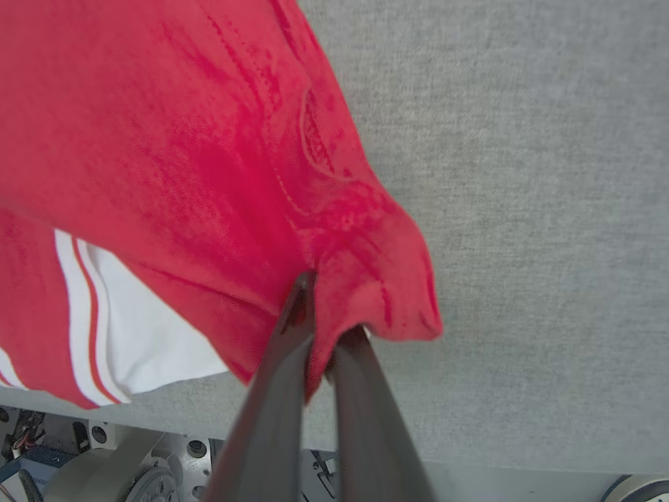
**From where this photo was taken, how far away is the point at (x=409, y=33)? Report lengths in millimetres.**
It's 120 mm away.

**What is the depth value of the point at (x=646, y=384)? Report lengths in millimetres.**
148 mm, roughly.

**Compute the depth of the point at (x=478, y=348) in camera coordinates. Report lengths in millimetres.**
The depth is 151 mm.

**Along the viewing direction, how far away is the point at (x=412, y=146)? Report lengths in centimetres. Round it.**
13 cm, roughly.

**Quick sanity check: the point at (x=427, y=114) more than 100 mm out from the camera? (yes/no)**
yes

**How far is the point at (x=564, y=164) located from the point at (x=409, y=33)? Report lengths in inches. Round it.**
Best guess: 3 in.

